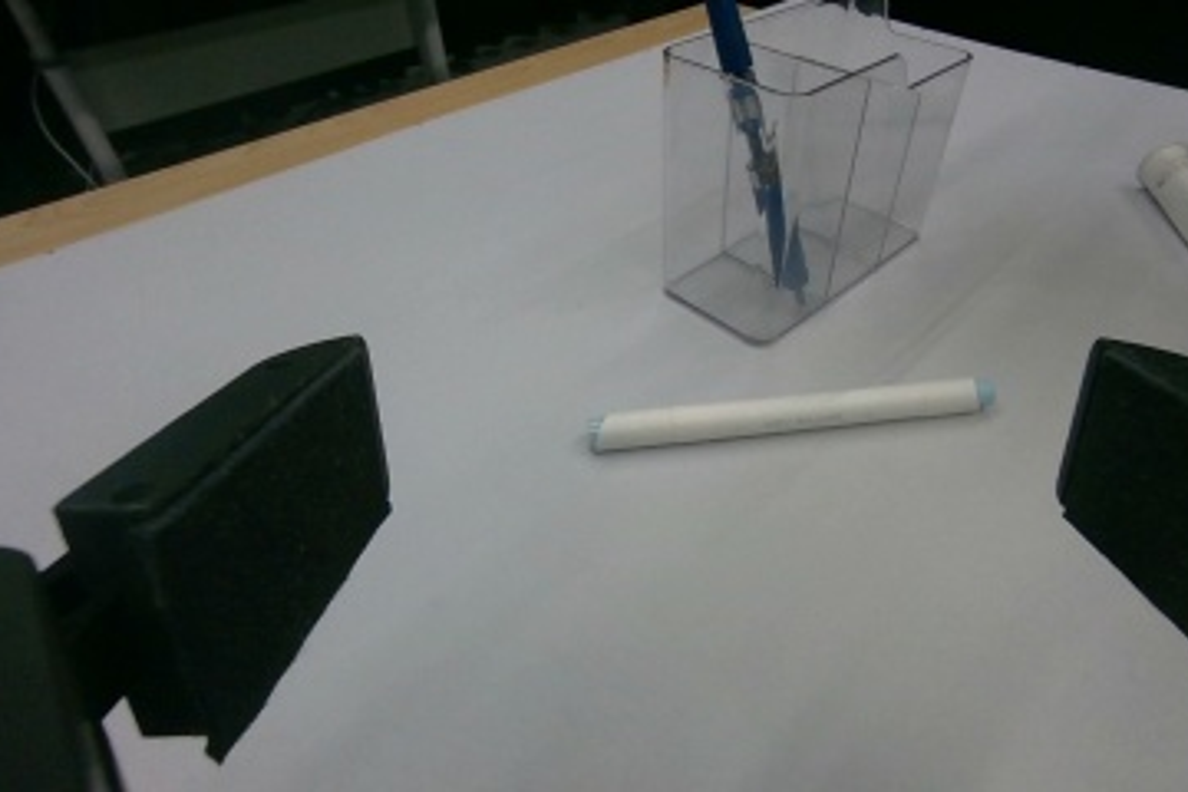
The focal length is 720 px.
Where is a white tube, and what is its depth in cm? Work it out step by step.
Pixel: (816, 410)
Opposite edges: (593, 434), (990, 391)
Size in pixels = √((990 - 593)² + (434 - 391)²) = 399 px
Real size ≈ 14.3 cm
Depth = focal length · real size / size in pixels = 720 · 14.3 / 399 = 25.8 cm
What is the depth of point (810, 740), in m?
0.178
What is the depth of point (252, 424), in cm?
6.5
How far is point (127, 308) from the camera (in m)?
0.306
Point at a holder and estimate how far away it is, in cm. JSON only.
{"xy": [853, 94], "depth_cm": 23.8}
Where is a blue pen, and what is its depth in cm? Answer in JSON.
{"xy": [793, 252], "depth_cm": 26.4}
